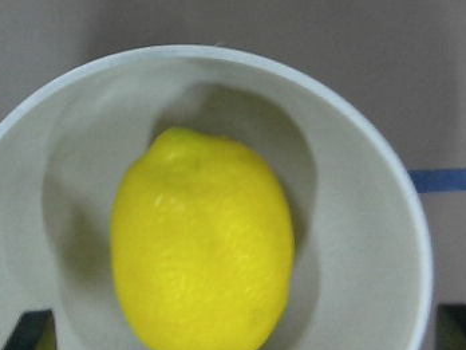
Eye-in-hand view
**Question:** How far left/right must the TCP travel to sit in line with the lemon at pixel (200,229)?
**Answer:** left by 0.011 meters

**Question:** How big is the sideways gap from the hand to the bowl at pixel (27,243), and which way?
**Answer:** left by 0.075 meters

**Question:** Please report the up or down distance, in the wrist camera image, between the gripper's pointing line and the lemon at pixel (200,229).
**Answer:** up by 0.010 meters

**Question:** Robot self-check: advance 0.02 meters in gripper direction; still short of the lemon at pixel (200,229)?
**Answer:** yep

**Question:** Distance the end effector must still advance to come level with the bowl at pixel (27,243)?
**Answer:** 0.071 meters

